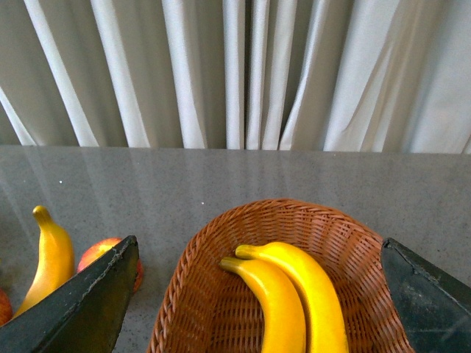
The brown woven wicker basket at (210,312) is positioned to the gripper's left.
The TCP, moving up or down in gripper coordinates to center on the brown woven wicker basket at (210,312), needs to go 20.9 centimetres down.
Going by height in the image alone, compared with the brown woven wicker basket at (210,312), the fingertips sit higher.
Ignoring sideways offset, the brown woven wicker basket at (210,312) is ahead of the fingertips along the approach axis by 12.2 centimetres.
